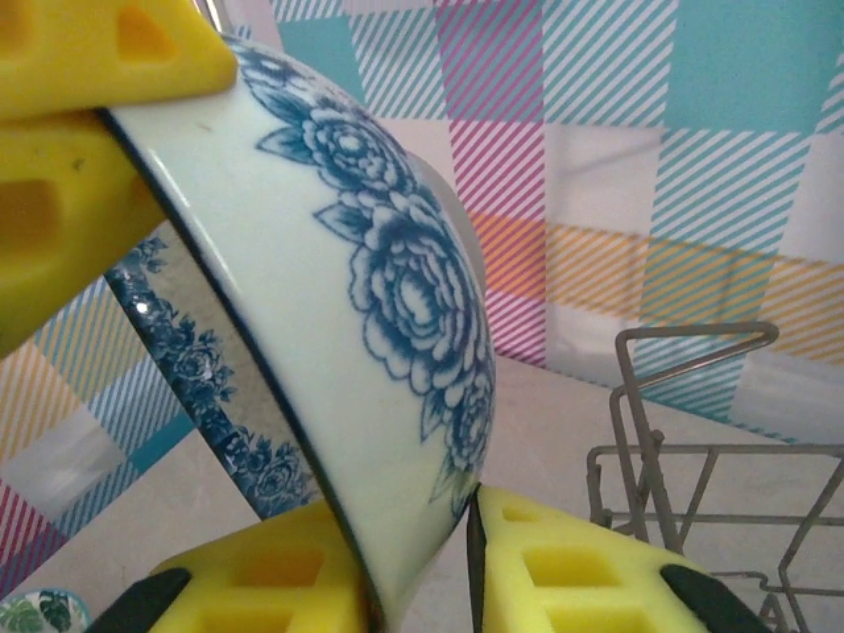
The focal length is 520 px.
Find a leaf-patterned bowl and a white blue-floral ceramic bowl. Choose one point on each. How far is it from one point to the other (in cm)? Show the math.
Leaf-patterned bowl: at (45, 609), depth ≈ 37.7 cm
White blue-floral ceramic bowl: at (326, 247), depth ≈ 5.2 cm
Difference in the image plane ≈ 34.3 cm
Depth difference = 37.7 - 5.2 = 32.5 cm
Total distance = √(difference in the image plane² + depth difference²) = √(34.3² + 32.5²) = 47.3 cm
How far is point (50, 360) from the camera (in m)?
0.473
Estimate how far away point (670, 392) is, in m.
0.489
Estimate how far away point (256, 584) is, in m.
0.067
